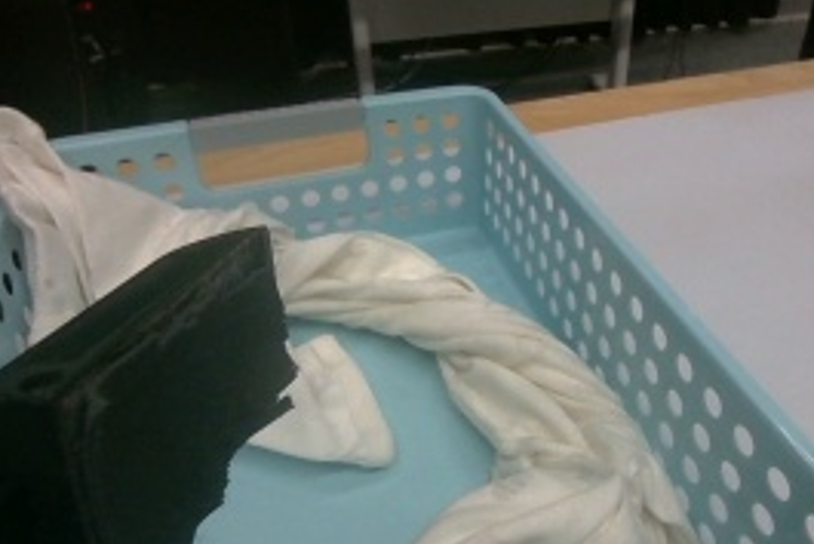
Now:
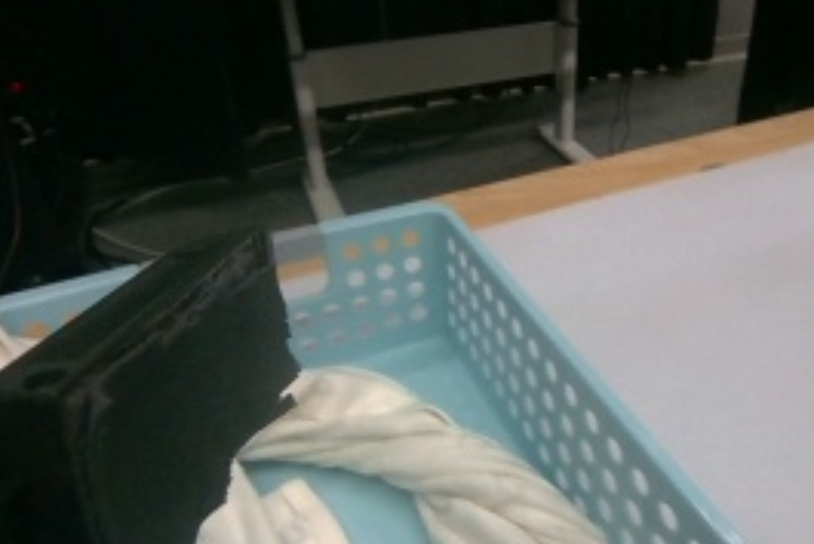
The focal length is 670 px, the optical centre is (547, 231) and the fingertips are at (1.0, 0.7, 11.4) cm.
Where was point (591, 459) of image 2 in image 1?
[633, 351]
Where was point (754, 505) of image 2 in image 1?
[788, 405]
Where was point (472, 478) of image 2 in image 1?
[494, 338]
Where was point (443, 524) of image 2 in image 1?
[463, 381]
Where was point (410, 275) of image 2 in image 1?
[448, 158]
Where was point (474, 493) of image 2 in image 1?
[495, 352]
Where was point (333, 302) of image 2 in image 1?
[371, 179]
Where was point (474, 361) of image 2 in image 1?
[506, 245]
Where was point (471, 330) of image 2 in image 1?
[505, 213]
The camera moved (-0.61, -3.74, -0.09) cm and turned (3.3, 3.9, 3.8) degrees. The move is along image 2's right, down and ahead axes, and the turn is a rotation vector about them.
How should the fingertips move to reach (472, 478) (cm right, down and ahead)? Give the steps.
Match in image 1: (494, 338)
Lens distortion: small
Corrected for the turn = (494, 338) rotated by (-3.3, -3.9, -3.8) degrees = (456, 384)
Shift in y = 384 - 478 = -94 px
Pixels from centre = 384 - 231 = 153 px
Depth = (focal length * move down - pixels from centre * move ahead) / shift = (670 * (-3.74) - 153 * (-0.09)) / (-94) = (-2505.8 - (-13.77)) / (-94) = -2492.03 / (-94) = 26.5 cm
Right of the camera = (x - centre x) * depth / focal length = (472 - 547) * 26.5 / 670 = -3.0 cm
Down from the camera = (y - centre y) * depth / focal length = (478 - 231) * 26.5 / 670 = 9.8 cm
From the fingertips = (right, down, depth) - fingertips = (-3.0, 9.8, 26.5) - (1.0, 0.7, 11.4) = (-4.0, 9.1, 15.1) cm
Between the fingers? no
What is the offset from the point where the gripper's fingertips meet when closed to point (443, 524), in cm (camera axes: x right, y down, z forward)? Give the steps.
Match in image 1: (463, 381)
Lens distortion: small
Corrected for the turn = (463, 381) rotated by (-3.3, -3.9, -3.8) degrees = (426, 431)
Shift in y = 431 - 524 = -93 px
Pixels from centre = 431 - 231 = 200 px
Depth = (focal length * move down - pixels from centre * move ahead) / shift = (670 * (-3.74) - 200 * (-0.09)) / (-93) = (-2505.8 - (-18)) / (-93) = -2487.8 / (-93) = 26.8 cm
Right of the camera = (x - centre x) * depth / focal length = (443 - 547) * 26.8 / 670 = -4.2 cm
Down from the camera = (y - centre y) * depth / focal length = (524 - 231) * 26.8 / 670 = 11.7 cm
From the fingertips = (right, down, depth) - fingertips = (-4.2, 11.7, 26.8) - (1.0, 0.7, 11.4) = (-5.2, 11.0, 15.4) cm
Between the fingers? no
